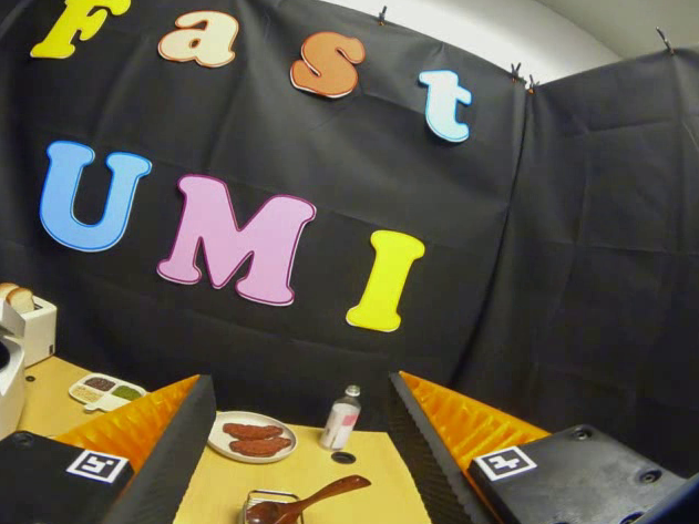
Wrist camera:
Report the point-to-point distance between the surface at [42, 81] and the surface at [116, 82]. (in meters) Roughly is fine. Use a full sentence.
The segment joining the surface at [42, 81] and the surface at [116, 82] has a length of 0.26 meters.

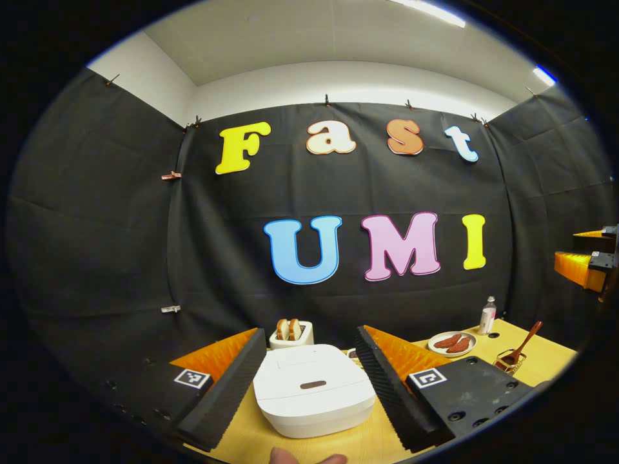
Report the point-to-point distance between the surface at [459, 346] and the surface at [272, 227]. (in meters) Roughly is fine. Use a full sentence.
The segment joining the surface at [459, 346] and the surface at [272, 227] has a length of 0.98 meters.

